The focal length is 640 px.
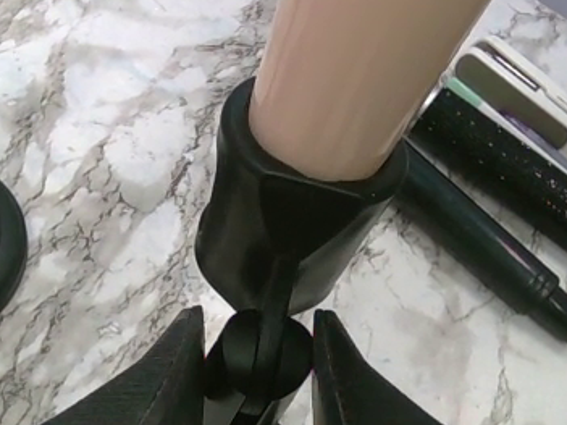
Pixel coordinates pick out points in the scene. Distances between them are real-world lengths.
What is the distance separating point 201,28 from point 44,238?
0.199 m

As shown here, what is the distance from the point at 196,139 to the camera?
1.316 ft

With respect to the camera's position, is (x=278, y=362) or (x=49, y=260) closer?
(x=278, y=362)

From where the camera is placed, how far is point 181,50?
1.443 feet

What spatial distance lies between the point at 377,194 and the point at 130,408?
66 mm

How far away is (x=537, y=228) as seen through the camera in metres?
0.436

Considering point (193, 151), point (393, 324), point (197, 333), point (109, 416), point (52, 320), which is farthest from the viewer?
point (193, 151)

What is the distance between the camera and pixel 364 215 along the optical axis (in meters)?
0.133

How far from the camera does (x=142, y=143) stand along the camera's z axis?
1.278 feet

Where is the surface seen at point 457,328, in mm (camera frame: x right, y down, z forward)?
(105, 70, 377)

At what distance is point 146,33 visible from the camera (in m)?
0.440

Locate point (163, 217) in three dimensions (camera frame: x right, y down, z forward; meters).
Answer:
(-0.068, 0.003, 0.365)

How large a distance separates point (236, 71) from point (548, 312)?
0.844ft

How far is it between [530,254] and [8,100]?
1.079ft

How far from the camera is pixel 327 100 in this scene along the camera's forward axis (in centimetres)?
11.2

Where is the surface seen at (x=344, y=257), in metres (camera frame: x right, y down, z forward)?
(0.014, 0.010, 0.145)

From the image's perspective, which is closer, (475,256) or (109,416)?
(109,416)

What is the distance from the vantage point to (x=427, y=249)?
1.322 ft

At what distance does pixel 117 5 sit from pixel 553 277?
0.340 m

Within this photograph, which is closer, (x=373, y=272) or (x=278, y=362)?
(x=278, y=362)

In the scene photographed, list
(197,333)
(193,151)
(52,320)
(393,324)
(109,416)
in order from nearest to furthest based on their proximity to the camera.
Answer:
1. (109,416)
2. (197,333)
3. (52,320)
4. (393,324)
5. (193,151)

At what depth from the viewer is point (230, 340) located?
135 millimetres

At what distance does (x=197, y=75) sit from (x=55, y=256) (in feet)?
0.536
